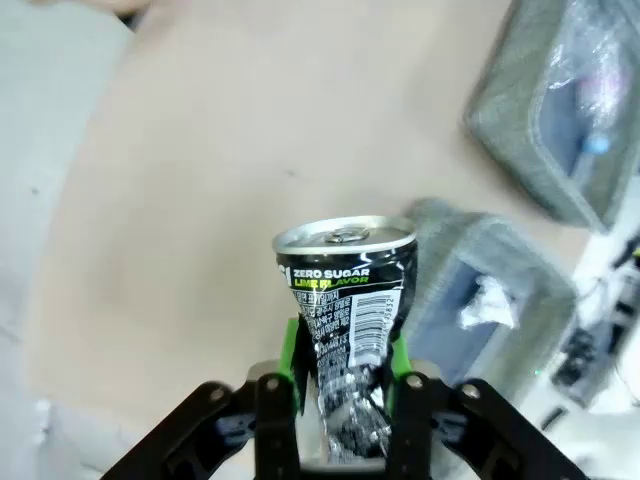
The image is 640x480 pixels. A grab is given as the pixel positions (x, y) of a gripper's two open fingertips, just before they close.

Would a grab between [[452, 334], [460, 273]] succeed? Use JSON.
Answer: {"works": false, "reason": "slips"}

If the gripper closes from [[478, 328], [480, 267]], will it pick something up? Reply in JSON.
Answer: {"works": true}

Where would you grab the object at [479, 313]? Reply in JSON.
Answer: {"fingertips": [[478, 266], [481, 329]]}

